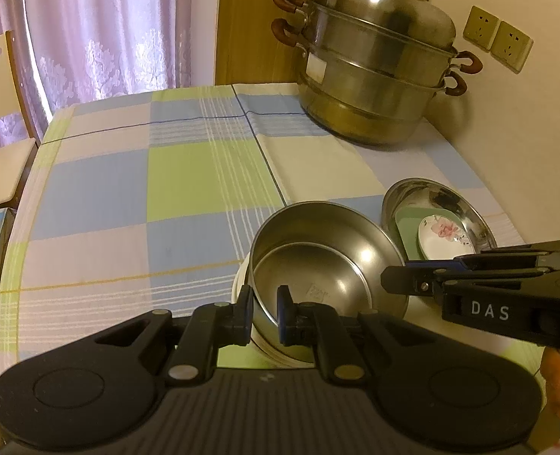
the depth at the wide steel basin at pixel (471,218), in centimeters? Approximately 38.3 cm
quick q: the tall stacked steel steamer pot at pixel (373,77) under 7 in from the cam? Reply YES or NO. NO
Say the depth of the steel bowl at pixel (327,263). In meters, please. Approximately 0.226 m
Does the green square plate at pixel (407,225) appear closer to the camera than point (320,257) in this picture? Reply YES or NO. NO
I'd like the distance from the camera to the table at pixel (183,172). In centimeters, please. Approximately 38.0 cm
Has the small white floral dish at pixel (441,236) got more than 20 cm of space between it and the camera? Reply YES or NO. YES
